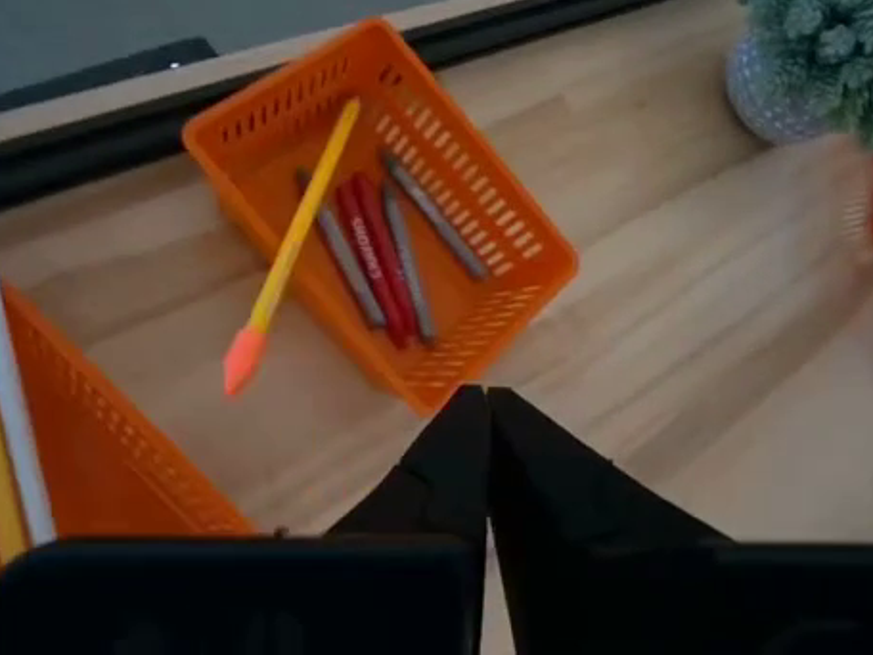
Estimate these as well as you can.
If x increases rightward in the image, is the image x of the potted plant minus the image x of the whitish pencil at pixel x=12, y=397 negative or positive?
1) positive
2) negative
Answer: 1
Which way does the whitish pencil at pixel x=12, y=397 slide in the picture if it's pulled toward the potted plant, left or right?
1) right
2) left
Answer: 1
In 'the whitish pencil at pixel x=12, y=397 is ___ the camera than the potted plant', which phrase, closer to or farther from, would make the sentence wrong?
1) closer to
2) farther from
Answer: 2
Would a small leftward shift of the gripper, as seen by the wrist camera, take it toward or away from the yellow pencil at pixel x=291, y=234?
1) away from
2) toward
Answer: 2
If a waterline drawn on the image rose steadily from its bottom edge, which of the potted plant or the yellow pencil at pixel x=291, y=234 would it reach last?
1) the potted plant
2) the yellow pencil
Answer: 1
